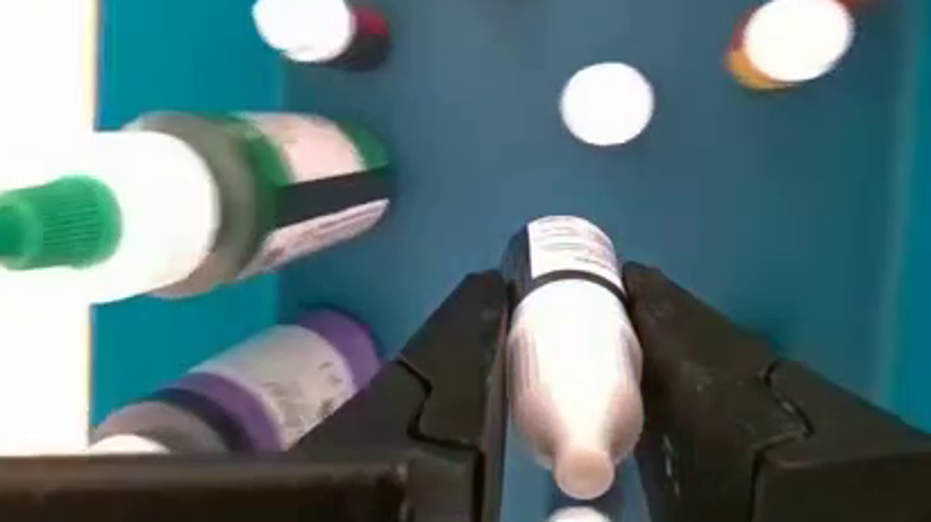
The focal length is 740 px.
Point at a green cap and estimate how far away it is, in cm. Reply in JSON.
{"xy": [48, 223], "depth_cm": 10.0}
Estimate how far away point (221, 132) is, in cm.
13.3
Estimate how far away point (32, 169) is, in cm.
22.9
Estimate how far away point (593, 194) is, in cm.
19.5
